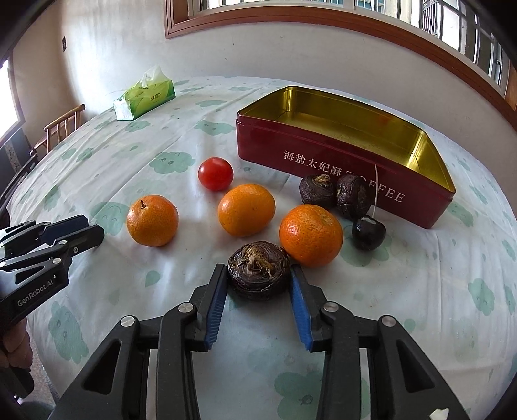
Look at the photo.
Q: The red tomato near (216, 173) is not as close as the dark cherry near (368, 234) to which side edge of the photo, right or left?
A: right
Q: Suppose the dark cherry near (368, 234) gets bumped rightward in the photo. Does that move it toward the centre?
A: no
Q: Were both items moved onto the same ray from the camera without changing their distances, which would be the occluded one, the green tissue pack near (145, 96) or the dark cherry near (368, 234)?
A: the green tissue pack
